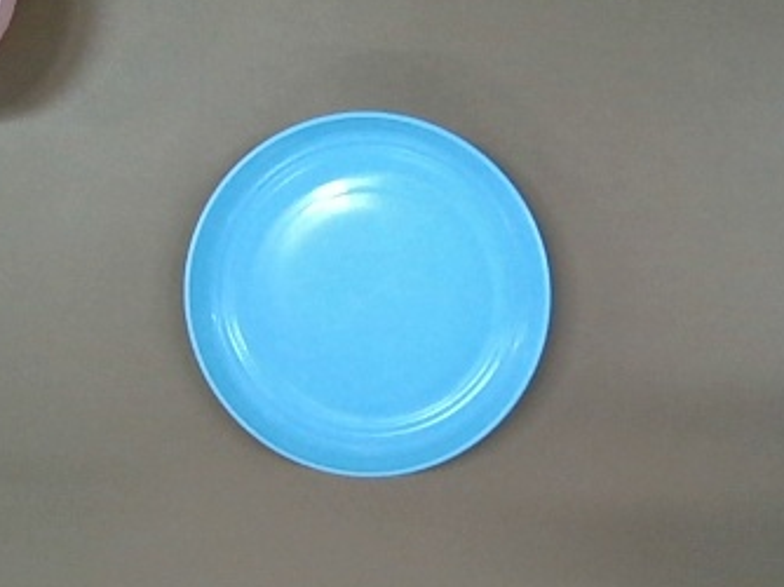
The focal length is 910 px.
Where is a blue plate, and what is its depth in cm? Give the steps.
Pixel: (369, 273)
Opposite edges: (186, 294), (548, 294)
Apparent span = 548 - 186 = 362 px
Actual span ≈ 19.8 cm
Depth = focal length * actual span / apparent span = 910 * 19.8 / 362 = 49.8 cm
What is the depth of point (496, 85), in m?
0.497
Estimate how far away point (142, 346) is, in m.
0.523
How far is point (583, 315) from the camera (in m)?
0.514
